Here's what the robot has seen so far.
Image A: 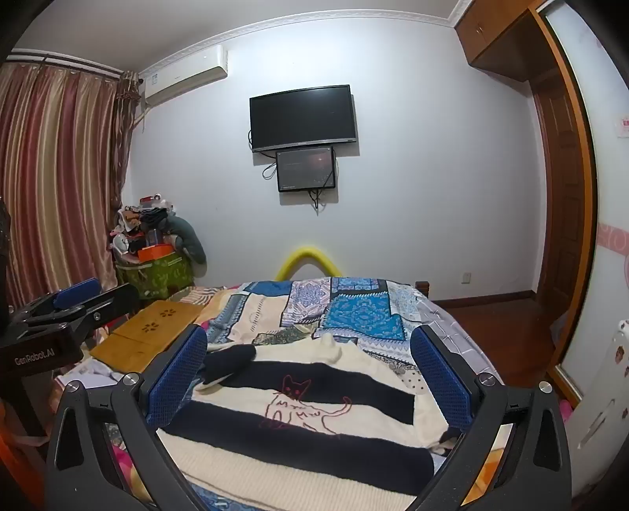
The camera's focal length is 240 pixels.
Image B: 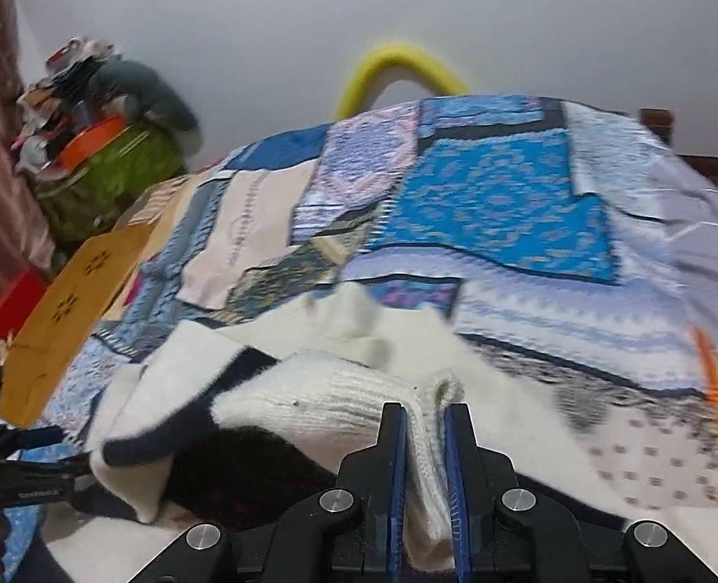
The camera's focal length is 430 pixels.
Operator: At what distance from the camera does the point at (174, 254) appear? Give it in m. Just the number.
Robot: 0.64
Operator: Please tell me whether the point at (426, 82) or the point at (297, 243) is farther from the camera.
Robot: point at (426, 82)
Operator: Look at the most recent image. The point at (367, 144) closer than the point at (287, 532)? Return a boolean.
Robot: false
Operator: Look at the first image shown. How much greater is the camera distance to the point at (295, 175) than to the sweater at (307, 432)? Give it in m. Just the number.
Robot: 1.31
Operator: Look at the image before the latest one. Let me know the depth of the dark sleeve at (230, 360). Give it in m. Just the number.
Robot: 0.48
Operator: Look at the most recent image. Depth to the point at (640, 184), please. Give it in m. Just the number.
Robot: 0.43
